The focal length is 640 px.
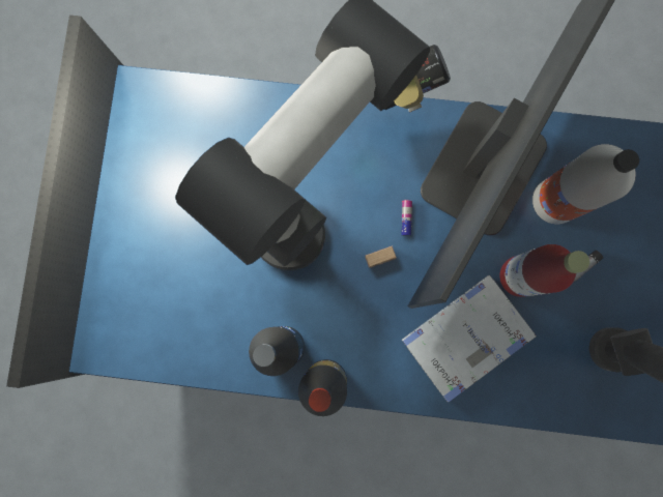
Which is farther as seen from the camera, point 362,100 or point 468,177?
point 468,177

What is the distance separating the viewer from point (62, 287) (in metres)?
1.125

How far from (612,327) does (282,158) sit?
2.426ft

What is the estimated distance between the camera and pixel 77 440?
205.5cm

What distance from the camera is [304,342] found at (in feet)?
3.874

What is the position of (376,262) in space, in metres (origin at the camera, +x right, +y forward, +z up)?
(0.082, 1.172, -0.025)

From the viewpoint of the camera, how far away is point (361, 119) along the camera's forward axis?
123.4 centimetres

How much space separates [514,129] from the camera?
3.082ft

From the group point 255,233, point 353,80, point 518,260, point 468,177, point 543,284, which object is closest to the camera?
point 255,233

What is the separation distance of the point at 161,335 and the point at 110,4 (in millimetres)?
1496

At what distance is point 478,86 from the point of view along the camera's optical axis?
2.155m

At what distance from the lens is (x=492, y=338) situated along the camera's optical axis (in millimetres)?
1164

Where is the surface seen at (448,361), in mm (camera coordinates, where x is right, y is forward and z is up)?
(210, 1161, -204)

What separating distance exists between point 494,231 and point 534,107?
35.4 cm

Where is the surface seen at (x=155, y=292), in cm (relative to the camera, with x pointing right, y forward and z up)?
(-32.8, 120.6, -8.2)

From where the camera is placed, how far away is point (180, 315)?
47.25 inches

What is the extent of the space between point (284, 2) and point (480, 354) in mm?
1528

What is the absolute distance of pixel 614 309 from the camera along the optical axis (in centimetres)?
118.4

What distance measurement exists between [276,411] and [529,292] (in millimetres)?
1183

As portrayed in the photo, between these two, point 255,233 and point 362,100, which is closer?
point 255,233

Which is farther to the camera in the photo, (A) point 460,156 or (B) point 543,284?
(A) point 460,156

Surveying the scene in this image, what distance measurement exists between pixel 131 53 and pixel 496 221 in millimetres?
1534

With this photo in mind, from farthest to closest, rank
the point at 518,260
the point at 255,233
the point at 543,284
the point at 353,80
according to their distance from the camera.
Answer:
the point at 518,260 > the point at 543,284 > the point at 353,80 > the point at 255,233
